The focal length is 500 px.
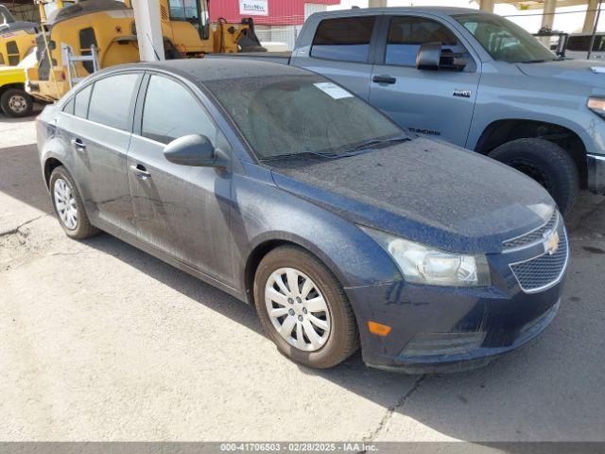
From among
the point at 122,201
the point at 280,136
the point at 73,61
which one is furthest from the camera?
the point at 73,61

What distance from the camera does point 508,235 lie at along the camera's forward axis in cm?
251

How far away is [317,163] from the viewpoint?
3.00 meters

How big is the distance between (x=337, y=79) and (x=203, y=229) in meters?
3.17

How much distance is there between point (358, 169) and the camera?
2955 millimetres

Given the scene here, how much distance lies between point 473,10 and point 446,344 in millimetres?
4387

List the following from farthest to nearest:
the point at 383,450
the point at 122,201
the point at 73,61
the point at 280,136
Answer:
the point at 73,61
the point at 122,201
the point at 280,136
the point at 383,450

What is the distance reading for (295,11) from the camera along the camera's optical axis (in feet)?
119

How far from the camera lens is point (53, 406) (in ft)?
8.55

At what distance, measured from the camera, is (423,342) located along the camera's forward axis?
7.97 ft

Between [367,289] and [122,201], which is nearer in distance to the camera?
[367,289]

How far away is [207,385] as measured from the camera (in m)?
2.74

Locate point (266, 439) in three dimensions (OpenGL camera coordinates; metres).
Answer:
(-0.17, -1.01, -2.38)

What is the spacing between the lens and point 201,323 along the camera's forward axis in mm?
3301

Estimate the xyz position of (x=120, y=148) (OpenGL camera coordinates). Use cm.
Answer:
(-133, 58, -365)

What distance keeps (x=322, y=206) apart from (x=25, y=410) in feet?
6.12

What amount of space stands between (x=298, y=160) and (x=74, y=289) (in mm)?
2057

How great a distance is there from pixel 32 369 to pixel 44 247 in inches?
74.7

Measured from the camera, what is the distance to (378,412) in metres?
2.53

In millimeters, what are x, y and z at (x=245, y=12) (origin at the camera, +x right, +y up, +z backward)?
(-3899, 14597, -34000)

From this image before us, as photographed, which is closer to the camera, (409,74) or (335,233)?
(335,233)

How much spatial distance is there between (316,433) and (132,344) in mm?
1349

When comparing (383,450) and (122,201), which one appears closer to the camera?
(383,450)
